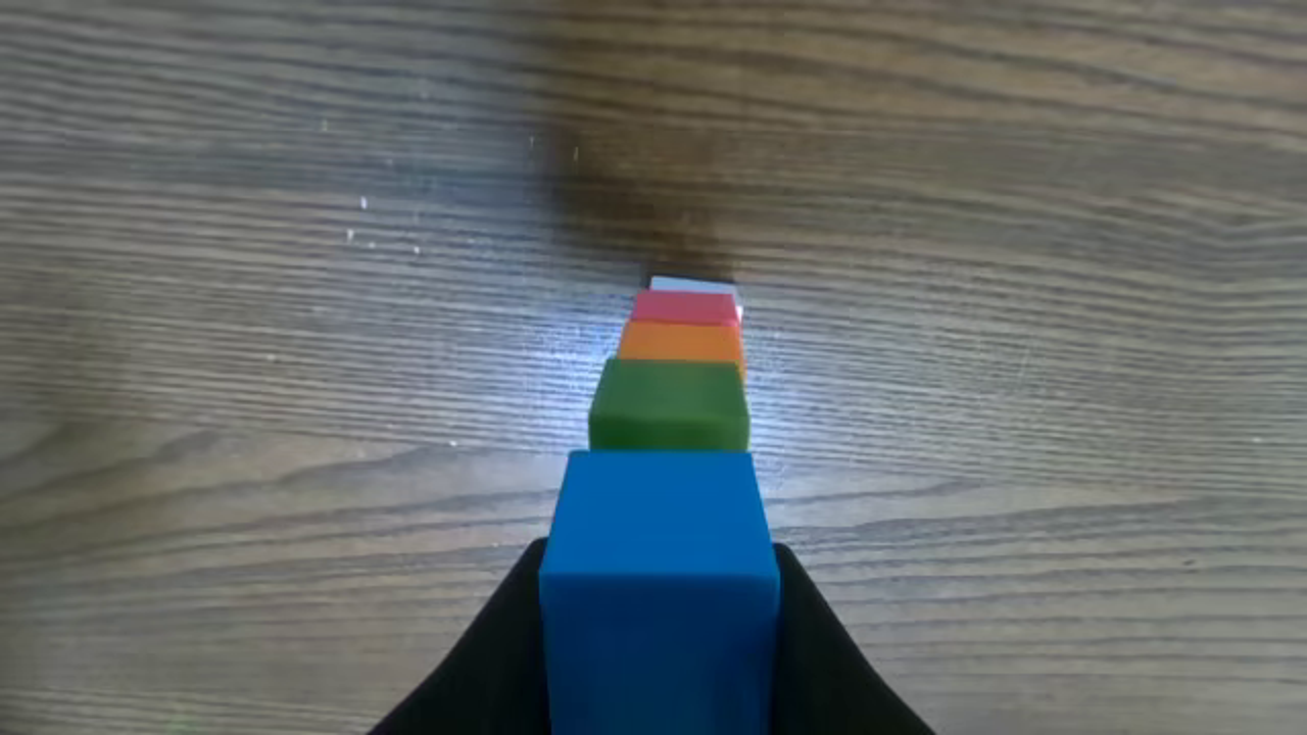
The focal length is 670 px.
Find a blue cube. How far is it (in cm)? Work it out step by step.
Location: (660, 578)
Edges: (540, 593), (779, 593)
Span in the image = 779 - 540 = 239 px
True span ≈ 2.7 cm
Distance from the camera = focal length × true span / span in the image = 670 × 2.7 / 239 = 7.6 cm
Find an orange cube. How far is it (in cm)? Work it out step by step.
Location: (687, 344)
Edges: (622, 333), (742, 351)
Span in the image = √((742 - 622)² + (351 - 333)²) = 121 px
True span ≈ 2.5 cm
Distance from the camera = focal length × true span / span in the image = 670 × 2.5 / 121 = 13.8 cm
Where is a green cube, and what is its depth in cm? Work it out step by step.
Location: (668, 405)
Edges: (593, 403), (746, 406)
Span in the image = √((746 - 593)² + (406 - 403)²) = 153 px
True span ≈ 2.5 cm
Distance from the camera = focal length × true span / span in the image = 670 × 2.5 / 153 = 10.9 cm
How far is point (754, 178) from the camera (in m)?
0.194
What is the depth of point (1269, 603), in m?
0.235
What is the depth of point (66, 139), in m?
0.199
